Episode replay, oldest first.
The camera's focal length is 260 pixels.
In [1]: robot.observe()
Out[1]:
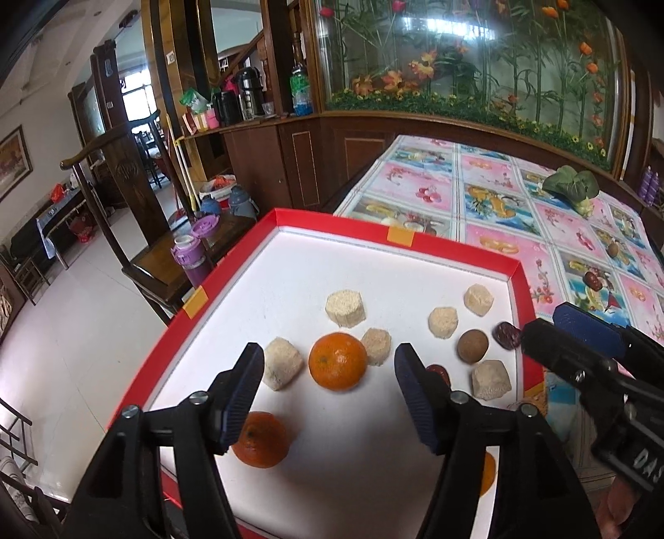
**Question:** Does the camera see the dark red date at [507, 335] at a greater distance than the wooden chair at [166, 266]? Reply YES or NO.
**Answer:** NO.

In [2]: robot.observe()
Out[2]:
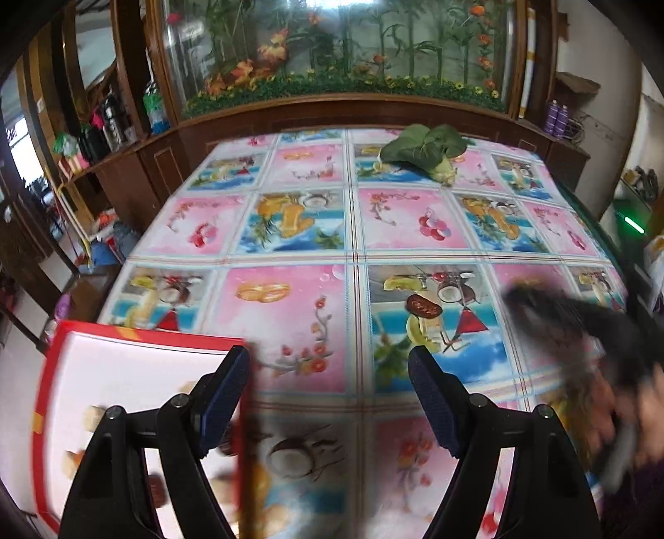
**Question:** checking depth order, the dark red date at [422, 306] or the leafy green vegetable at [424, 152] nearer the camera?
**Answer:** The nearer one is the dark red date.

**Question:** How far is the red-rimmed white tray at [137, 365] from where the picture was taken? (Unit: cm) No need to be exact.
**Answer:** Somewhere near 17 centimetres.

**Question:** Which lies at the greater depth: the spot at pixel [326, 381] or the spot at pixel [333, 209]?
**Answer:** the spot at pixel [333, 209]

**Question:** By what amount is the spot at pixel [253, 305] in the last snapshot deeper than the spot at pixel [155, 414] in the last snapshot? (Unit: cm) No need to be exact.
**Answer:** 16 centimetres farther.

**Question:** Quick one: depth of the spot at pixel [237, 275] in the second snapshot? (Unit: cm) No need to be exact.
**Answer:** It's roughly 25 centimetres from the lens.

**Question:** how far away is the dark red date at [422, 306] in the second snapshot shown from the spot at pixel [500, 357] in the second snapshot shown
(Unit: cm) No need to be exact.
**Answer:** About 9 centimetres, straight-line.

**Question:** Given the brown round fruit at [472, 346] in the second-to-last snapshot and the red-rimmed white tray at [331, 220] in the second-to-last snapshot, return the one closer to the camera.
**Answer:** The brown round fruit is in front.

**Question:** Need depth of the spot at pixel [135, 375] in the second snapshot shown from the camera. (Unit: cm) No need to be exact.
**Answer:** The camera is 17 centimetres from the spot at pixel [135, 375] in the second snapshot shown.

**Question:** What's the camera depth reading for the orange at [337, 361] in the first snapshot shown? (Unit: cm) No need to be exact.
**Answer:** That's 13 centimetres.

